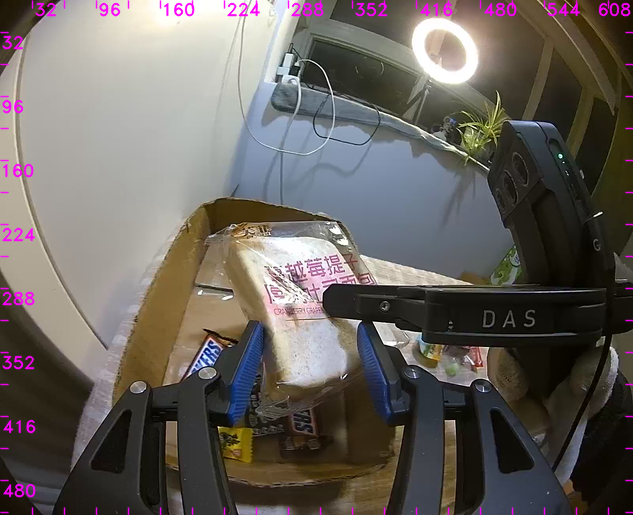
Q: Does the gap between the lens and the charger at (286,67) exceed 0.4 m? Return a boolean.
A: true
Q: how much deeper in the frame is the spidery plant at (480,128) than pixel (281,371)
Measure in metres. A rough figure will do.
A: 0.48
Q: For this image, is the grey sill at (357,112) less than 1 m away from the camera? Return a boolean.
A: true
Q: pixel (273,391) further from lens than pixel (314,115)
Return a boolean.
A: false
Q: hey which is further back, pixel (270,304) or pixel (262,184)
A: pixel (262,184)
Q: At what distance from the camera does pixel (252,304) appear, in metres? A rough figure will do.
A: 0.13
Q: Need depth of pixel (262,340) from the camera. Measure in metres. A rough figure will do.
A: 0.11
